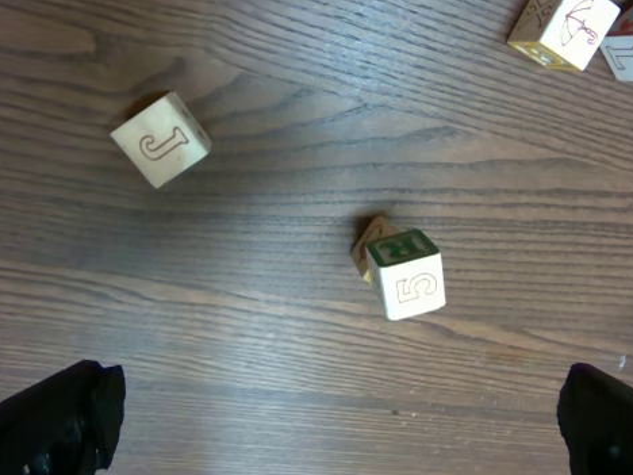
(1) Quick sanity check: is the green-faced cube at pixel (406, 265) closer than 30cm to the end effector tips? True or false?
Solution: true
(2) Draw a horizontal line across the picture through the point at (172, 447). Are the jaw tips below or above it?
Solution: above
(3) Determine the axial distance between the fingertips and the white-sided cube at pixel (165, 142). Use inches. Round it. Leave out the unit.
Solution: 5
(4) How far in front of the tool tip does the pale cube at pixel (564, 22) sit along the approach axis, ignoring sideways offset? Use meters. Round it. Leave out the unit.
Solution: 0.15
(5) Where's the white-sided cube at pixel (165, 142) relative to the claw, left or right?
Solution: left
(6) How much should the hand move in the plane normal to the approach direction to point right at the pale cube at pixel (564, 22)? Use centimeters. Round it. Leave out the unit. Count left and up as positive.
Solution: (-11, 7)
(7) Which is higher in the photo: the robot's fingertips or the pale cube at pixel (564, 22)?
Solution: the pale cube at pixel (564, 22)
